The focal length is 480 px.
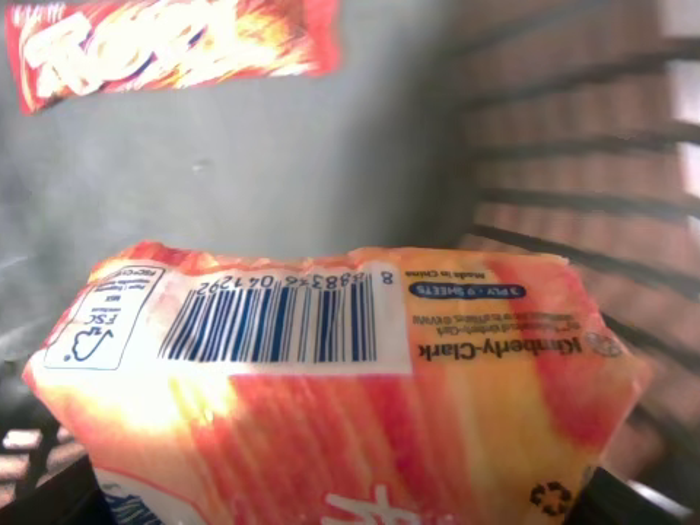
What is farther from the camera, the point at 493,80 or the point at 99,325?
the point at 493,80

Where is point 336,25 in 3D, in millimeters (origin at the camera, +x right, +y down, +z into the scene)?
(-9, -143, 286)

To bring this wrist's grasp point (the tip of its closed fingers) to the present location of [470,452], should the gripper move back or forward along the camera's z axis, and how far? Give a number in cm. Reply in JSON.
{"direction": "back", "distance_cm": 3.9}

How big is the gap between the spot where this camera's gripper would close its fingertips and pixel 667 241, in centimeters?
21.0

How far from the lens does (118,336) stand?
61mm

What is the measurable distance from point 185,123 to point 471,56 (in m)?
0.181

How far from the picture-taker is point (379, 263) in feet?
0.229

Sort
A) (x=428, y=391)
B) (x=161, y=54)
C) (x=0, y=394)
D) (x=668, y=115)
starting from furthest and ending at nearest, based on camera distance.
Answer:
(x=0, y=394), (x=161, y=54), (x=668, y=115), (x=428, y=391)

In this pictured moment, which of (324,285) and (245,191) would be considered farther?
(245,191)

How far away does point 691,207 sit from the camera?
0.702ft

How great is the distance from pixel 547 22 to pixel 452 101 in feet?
0.247

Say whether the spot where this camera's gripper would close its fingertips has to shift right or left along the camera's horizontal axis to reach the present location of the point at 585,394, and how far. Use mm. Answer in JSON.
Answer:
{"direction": "right", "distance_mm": 31}

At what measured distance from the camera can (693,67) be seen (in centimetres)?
19.8

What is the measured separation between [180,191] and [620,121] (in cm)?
24.0

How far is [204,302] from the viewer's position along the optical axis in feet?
0.211

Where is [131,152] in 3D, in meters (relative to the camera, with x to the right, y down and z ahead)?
(-0.126, -0.063, 0.268)

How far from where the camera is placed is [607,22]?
22.5cm

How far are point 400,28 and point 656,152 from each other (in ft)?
0.542

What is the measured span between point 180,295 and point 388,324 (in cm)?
3.0

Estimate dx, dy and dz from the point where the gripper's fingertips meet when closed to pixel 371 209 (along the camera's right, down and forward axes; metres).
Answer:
(0.018, -0.069, 0.221)

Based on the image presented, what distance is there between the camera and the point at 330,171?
30.3cm

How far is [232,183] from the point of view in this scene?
0.287 m

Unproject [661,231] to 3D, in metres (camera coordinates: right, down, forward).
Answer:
(0.150, -0.015, 0.232)

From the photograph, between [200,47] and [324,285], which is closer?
[324,285]

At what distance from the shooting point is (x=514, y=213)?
0.313 meters

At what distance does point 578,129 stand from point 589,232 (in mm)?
57

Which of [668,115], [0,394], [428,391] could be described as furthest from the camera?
[0,394]
